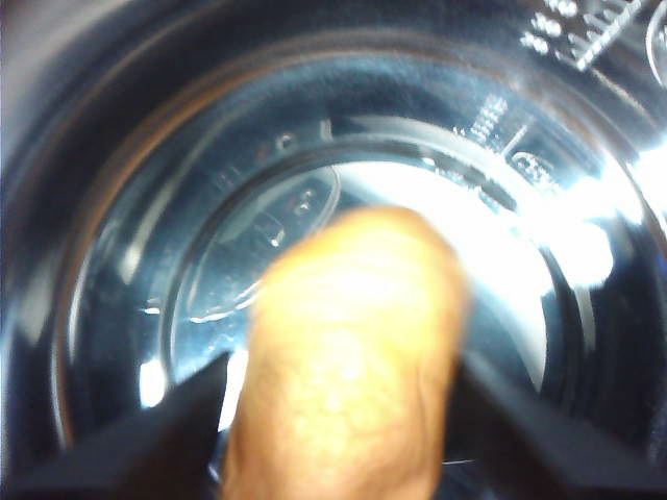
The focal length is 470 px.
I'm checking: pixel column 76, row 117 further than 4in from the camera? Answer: Yes.
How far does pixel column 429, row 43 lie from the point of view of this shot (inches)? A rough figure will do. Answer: 5in.
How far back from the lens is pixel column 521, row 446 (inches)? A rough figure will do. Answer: 3in.
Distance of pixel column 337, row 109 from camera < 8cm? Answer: No.
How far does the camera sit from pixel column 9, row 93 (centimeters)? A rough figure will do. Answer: 11cm.
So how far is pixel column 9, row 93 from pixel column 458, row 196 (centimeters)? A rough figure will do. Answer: 13cm.
